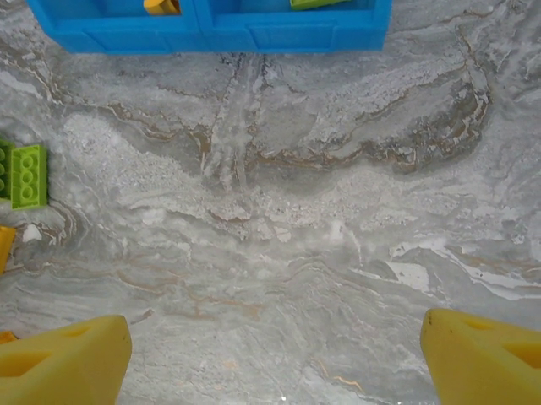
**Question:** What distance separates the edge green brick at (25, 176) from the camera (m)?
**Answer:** About 0.333 m.

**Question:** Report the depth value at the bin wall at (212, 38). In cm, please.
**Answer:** About 28.6 cm.

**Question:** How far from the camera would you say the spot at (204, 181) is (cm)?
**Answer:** About 31.1 cm.

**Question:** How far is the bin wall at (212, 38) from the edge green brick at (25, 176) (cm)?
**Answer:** About 23.5 cm.

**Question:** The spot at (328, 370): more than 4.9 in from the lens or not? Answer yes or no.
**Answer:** Yes.

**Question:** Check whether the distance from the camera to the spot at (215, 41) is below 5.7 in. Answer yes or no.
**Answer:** No.

